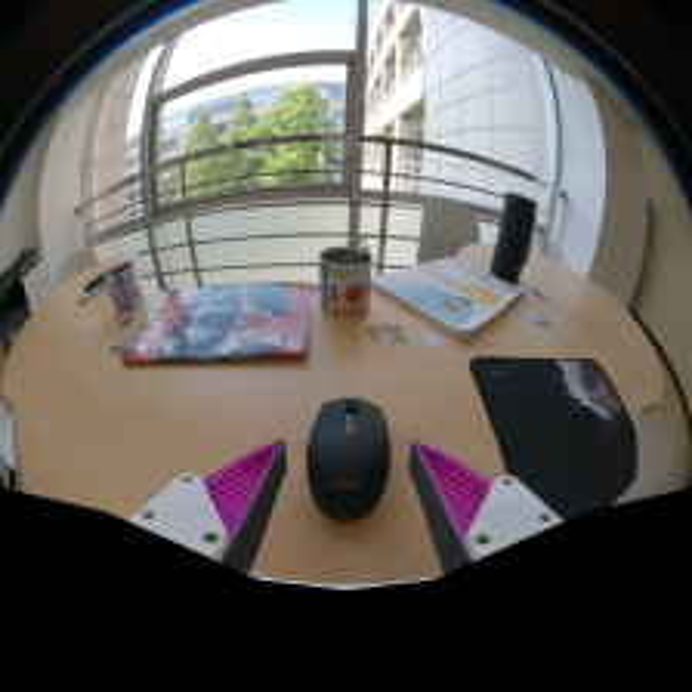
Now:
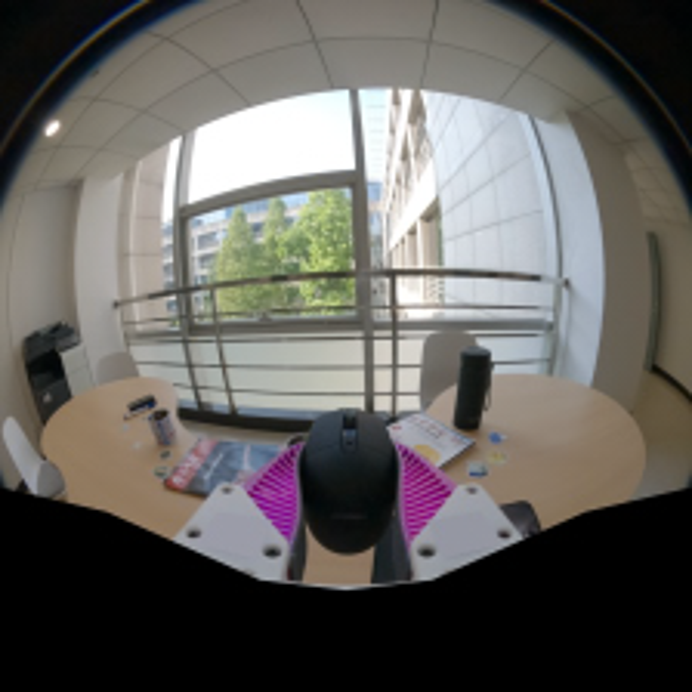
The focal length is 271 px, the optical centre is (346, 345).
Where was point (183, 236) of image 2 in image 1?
[153, 125]
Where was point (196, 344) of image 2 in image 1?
[160, 226]
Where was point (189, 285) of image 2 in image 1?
[156, 167]
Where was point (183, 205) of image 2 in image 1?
[156, 94]
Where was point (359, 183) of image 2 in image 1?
[359, 62]
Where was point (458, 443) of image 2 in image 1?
[509, 290]
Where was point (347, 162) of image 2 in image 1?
[347, 42]
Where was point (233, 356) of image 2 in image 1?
[202, 232]
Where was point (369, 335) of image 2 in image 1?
[356, 201]
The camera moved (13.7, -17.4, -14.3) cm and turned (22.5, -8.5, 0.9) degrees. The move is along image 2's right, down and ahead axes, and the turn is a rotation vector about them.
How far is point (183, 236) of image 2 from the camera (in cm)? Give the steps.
Same point in image 1: (153, 125)
Lens distortion: too large to triangulate
Depth by eye ≈ 184.3 cm
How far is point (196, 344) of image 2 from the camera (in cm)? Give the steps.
Same point in image 1: (160, 226)
Lens distortion: too large to triangulate
Depth by eye ≈ 203.9 cm
